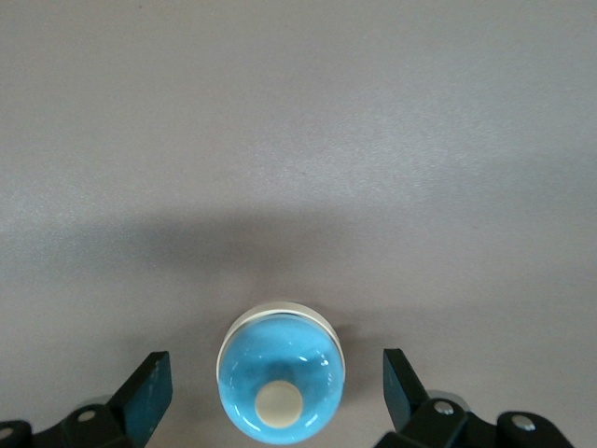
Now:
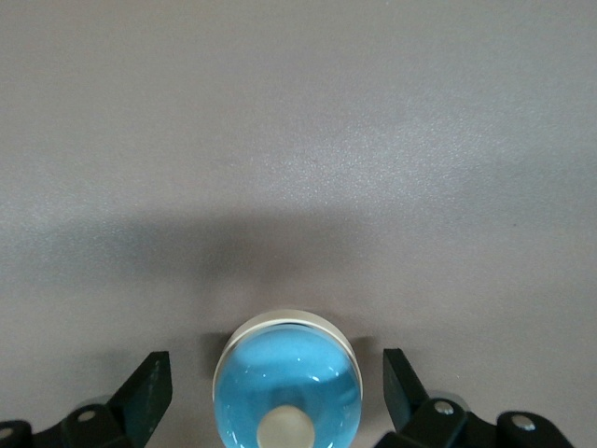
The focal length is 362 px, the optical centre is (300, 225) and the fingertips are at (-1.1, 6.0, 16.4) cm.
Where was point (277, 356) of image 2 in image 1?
[271, 341]
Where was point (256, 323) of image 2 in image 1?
[253, 313]
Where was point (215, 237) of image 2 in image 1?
[217, 240]
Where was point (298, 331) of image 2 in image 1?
[289, 320]
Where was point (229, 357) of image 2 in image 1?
[230, 343]
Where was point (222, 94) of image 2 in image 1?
[221, 115]
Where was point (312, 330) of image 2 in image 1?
[301, 319]
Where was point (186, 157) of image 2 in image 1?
[191, 170]
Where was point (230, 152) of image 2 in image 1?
[230, 166]
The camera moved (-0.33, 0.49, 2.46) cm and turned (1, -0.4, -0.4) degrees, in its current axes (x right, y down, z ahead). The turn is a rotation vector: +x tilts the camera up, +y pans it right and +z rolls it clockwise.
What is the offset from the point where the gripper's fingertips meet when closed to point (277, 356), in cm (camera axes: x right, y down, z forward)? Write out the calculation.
Match in image 1: (271, 341)
Lens distortion: small
Corrected for the turn = (271, 341) rotated by (-1, 0.4, 0.4) degrees = (273, 348)
Shift in y = 348 - 356 = -8 px, too small to triangulate
Depth ~ 13.5 cm
Right of the camera = (x - centre x) * depth / focal length = (277 - 300) * 13.5 / 362 = -0.9 cm
Down from the camera = (y - centre y) * depth / focal length = (356 - 225) * 13.5 / 362 = 4.9 cm
Offset = (right, down, depth) - fingertips = (-0.9, 4.9, 13.5) - (-1.1, 6.0, 16.4) = (0.2, -1.1, -2.9) cm
Would closing now pinch that exact spot? maybe
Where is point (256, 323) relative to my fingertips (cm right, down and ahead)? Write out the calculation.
Match in image 1: (253, 313)
Lens distortion: small
Corrected for the turn = (253, 313) rotated by (-1, 0.4, 0.4) degrees = (255, 319)
Shift in y = 319 - 323 = -4 px, too small to triangulate
Depth ~ 15.4 cm
Right of the camera = (x - centre x) * depth / focal length = (256 - 300) * 15.4 / 362 = -1.9 cm
Down from the camera = (y - centre y) * depth / focal length = (323 - 225) * 15.4 / 362 = 4.2 cm
Offset = (right, down, depth) - fingertips = (-1.9, 4.2, 15.4) - (-1.1, 6.0, 16.4) = (-0.8, -1.8, -1.0) cm
Would closing now pinch that exact spot? no
